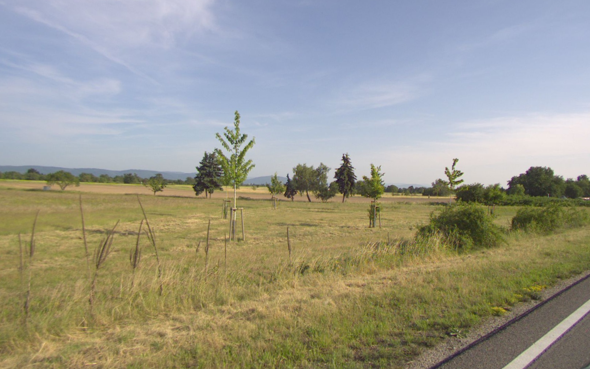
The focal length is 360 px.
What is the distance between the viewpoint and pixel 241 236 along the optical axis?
16.9 metres

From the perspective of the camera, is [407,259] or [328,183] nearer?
[407,259]

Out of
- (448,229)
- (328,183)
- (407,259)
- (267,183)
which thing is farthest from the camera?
(328,183)

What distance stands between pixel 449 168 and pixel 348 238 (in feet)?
56.0

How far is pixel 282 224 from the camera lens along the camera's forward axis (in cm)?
2435

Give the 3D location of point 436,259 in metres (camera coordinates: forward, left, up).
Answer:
(11.67, -4.55, -2.32)

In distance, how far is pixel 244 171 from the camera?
1702 cm

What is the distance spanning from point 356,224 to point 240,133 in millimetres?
11904

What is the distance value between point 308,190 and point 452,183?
4357 cm

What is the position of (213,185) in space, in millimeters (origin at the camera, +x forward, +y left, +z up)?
(75903, 16938, -304)

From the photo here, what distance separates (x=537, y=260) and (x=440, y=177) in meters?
23.0

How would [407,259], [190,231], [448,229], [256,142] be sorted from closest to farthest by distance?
1. [407,259]
2. [448,229]
3. [256,142]
4. [190,231]

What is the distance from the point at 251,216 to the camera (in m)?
29.8

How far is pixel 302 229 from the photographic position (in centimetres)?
2095

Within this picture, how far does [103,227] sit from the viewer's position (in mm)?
19821

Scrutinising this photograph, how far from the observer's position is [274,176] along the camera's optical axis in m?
43.3

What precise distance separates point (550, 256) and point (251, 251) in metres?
9.24

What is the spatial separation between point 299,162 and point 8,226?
2238 inches

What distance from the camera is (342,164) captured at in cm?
7175

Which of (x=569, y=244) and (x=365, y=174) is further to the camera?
(x=365, y=174)

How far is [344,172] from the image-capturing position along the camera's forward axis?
70106 millimetres

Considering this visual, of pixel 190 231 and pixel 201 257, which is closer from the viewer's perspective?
pixel 201 257

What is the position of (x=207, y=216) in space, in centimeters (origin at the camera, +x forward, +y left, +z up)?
(2766, 670, -234)
